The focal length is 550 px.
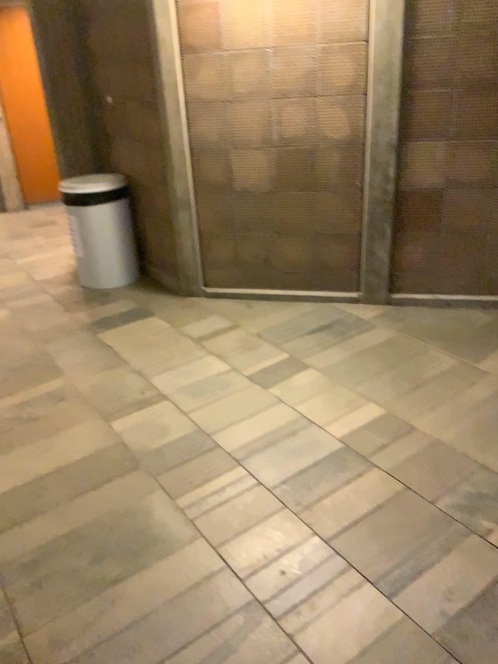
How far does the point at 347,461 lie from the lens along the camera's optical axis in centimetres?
215

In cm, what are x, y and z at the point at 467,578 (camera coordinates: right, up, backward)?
(65, -76, -165)

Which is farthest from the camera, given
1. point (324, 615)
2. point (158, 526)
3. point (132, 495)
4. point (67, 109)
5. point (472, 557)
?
point (67, 109)

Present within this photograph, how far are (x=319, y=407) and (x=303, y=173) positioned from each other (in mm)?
1445

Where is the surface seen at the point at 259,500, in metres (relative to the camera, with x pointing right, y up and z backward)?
(0.04, -0.63, -1.99)

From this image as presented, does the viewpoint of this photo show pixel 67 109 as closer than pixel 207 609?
No

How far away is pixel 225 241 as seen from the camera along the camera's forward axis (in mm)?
3529

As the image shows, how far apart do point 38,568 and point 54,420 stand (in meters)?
0.83

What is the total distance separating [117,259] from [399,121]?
2.06m

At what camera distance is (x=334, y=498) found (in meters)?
1.98

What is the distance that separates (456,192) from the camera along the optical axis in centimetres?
306

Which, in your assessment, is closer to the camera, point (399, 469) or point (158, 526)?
point (158, 526)

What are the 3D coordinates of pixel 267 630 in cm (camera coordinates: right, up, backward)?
(5, -85, -154)

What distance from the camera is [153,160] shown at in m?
3.52

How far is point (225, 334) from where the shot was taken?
3168mm

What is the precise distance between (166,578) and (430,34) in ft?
8.96

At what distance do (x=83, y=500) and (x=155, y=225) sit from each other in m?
2.17

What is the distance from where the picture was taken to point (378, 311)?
130 inches

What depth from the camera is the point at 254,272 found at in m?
3.58

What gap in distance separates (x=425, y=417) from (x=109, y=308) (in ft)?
6.99

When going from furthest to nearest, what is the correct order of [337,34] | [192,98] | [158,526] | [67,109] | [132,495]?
[67,109], [192,98], [337,34], [132,495], [158,526]

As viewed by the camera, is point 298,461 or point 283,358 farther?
point 283,358

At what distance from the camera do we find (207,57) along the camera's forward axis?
305 cm
